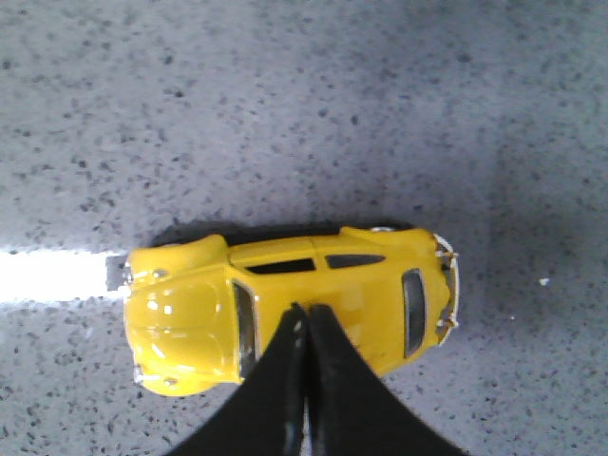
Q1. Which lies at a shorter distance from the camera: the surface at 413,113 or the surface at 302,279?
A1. the surface at 302,279

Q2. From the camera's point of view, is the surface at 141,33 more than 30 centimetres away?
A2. no

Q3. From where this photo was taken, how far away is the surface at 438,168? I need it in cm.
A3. 17.0 centimetres

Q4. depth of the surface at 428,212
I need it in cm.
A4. 17.1 centimetres

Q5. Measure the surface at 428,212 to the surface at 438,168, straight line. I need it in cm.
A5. 1.6 centimetres

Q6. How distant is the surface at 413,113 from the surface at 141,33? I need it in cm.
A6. 9.5 centimetres

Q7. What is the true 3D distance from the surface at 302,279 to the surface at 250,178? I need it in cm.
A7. 4.7 centimetres

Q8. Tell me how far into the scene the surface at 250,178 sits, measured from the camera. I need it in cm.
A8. 16.0 centimetres

